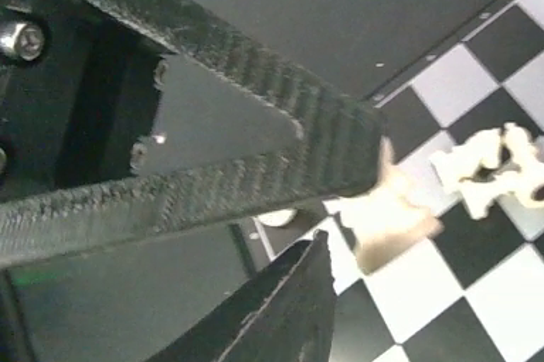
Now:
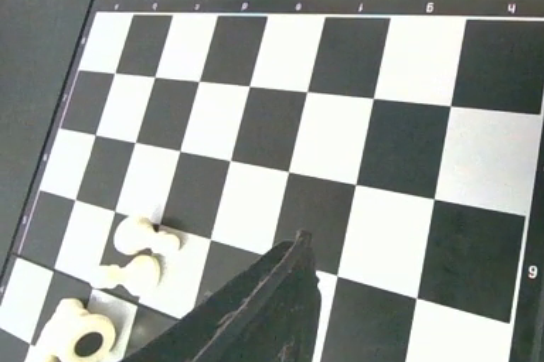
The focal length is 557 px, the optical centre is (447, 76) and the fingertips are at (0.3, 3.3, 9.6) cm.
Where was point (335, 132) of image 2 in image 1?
out of view
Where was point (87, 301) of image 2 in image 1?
[534, 141]
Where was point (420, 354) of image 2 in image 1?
out of view
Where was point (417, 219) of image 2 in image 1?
out of view
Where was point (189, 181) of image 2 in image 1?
out of view
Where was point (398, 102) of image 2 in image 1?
out of view
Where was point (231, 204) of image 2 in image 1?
out of view
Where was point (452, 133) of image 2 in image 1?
out of view
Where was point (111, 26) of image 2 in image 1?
out of view
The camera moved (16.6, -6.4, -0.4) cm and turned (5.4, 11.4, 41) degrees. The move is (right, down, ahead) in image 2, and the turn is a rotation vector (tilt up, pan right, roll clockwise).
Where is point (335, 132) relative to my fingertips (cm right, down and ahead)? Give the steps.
Match in image 1: out of view, so can't triangulate
Depth by eye ≈ 20.7 cm
Right of the camera = (x - centre x) · depth / focal length = (335 - 447) · 20.7 / 557 = -4.2 cm
Down from the camera = (y - centre y) · depth / focal length = (132 - 76) · 20.7 / 557 = 2.1 cm
Offset = (right, down, depth) - fingertips = (-4.2, 2.1, 20.7) - (0.3, 3.3, 9.6) = (-4.5, -1.2, 11.1) cm
Would closing now pinch that exact spot? no
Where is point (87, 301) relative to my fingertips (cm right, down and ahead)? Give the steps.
Match in image 1: (534, 141)
Lens distortion: small
Without the rotation = (534, 141) rotated by (-5.4, -11.4, -41) degrees = (471, 154)
Parallax in x = 471 - 87 = 384 px
Pixels from centre = 471 - 447 = 24 px
Depth = (focal length · move right - pixels from centre · move ahead) / parallax = (557 · 16.6 - 24 · (-0.4)) / 384 = (9246.2 - (-9.6)) / 384 = 9255.8 / 384 = 24.1 cm
Right of the camera ≈ -15.8 cm
Down from the camera ≈ 9.9 cm
Offset = (right, down, depth) - fingertips = (-15.8, 9.9, 24.1) - (0.3, 3.3, 9.6) = (-16.1, 6.6, 14.5) cm
Would closing now pinch that exact spot? no
